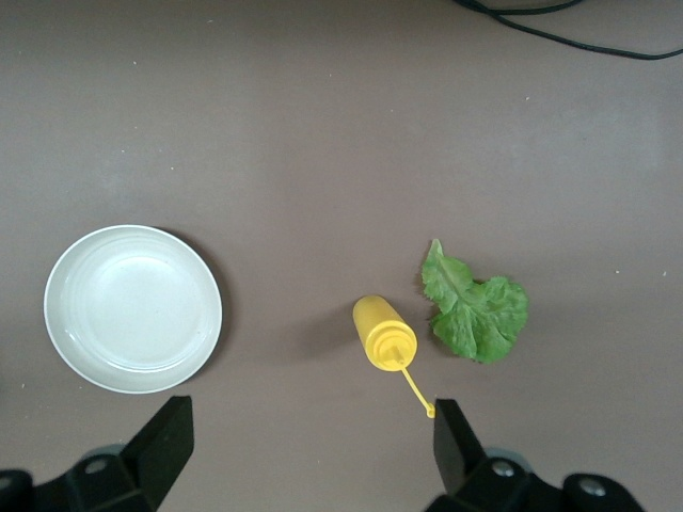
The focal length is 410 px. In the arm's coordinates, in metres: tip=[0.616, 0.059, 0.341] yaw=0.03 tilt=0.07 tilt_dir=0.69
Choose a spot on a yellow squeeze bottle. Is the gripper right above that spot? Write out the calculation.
Yellow squeeze bottle: pixel (387, 338)
Going straight down, the gripper lands at: (318, 285)
Offset right in the picture ≈ 0.061 m
Offset up in the picture ≈ -0.028 m
Picture right, in the arm's axes = (cos(yaw), sin(yaw)) = (cos(0.03), sin(0.03)) = (1.000, 0.030)
Picture up, in the arm's axes = (-sin(yaw), cos(yaw)) = (-0.030, 1.000)
Move = offset right * picture right + offset up * picture up = 0.061 * (1.000, 0.030) + (-0.028) * (-0.030, 1.000) = (0.062, -0.026) m
Target = tip + move = (0.616, 0.059) + (0.062, -0.026) = (0.678, 0.033) m
Length of the move = sqrt(0.062^2 + (-0.026)^2) = 0.067 m
Lined up (within 0.02 m)? 0.067 >= 0.02, so no
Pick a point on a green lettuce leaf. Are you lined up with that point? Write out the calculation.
Green lettuce leaf: pixel (480, 320)
Going straight down, the gripper lands at: (318, 285)
Offset right in the picture ≈ 0.200 m
Offset up in the picture ≈ -0.047 m
Picture right, in the arm's axes = (cos(yaw), sin(yaw)) = (cos(0.03), sin(0.03)) = (1.000, 0.030)
Picture up, in the arm's axes = (-sin(yaw), cos(yaw)) = (-0.030, 1.000)
Move = offset right * picture right + offset up * picture up = 0.200 * (1.000, 0.030) + (-0.047) * (-0.030, 1.000) = (0.201, -0.041) m
Target = tip + move = (0.616, 0.059) + (0.201, -0.041) = (0.817, 0.018) m
Length of the move = sqrt(0.201^2 + (-0.041)^2) = 0.205 m
Lined up (within 0.02 m)? 0.205 >= 0.02, so no
